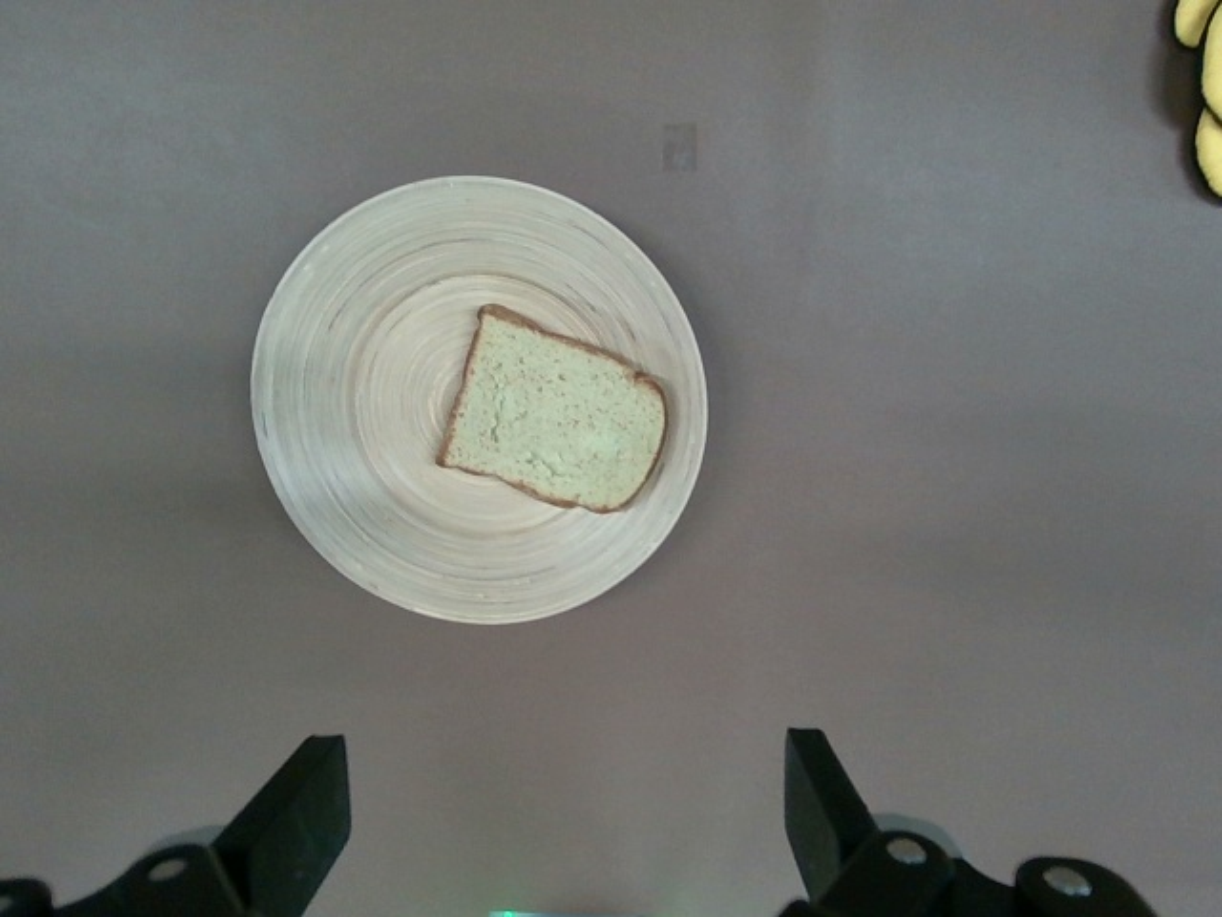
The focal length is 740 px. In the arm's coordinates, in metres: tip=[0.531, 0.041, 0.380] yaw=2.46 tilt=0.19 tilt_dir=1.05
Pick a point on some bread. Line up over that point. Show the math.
Bread: pixel (554, 419)
Spot straight below the gripper: (584, 419)
Gap right in the picture ≈ -0.021 m
Gap up in the picture ≈ 0.000 m
Picture right, in the arm's axes = (cos(yaw), sin(yaw)) = (cos(2.46), sin(2.46)) = (-0.777, 0.630)
Picture up, in the arm's axes = (-sin(yaw), cos(yaw)) = (-0.630, -0.777)
Move = gap right × picture right + gap up × picture up = -0.021 × (-0.777, 0.630) + 0.000 × (-0.630, -0.777) = (0.016, -0.013) m
Goal = tip + move = (0.531, 0.041) + (0.016, -0.013) = (0.547, 0.028) m
Length of the move = √(0.016² + (-0.013)²) = 0.021 m
Lined up before moving (within 0.02 m)? 0.021 ≥ 0.02, so no
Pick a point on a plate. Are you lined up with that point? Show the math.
Plate: pixel (367, 329)
Spot straight below the gripper: (584, 419)
Gap right in the picture ≈ -0.145 m
Gap up in the picture ≈ 0.061 m
Picture right, in the arm's axes = (cos(yaw), sin(yaw)) = (cos(2.46), sin(2.46)) = (-0.777, 0.630)
Picture up, in the arm's axes = (-sin(yaw), cos(yaw)) = (-0.630, -0.777)
Move = gap right × picture right + gap up × picture up = -0.145 × (-0.777, 0.630) + 0.061 × (-0.630, -0.777) = (0.074, -0.139) m
Goal = tip + move = (0.531, 0.041) + (0.074, -0.139) = (0.605, -0.098) m
Length of the move = √(0.074² + (-0.139)²) = 0.157 m
Lined up (within 0.02 m)? 0.157 ≥ 0.02, so no
